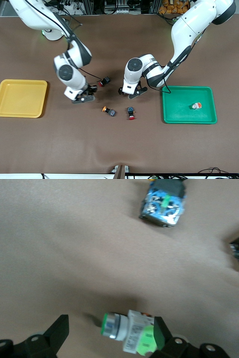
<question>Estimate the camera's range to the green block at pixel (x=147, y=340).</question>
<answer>Its depth is about 15.3 centimeters.</answer>
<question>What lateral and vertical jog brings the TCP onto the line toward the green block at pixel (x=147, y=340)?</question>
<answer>Move the gripper 4.0 centimeters right and 1.2 centimeters down.</answer>
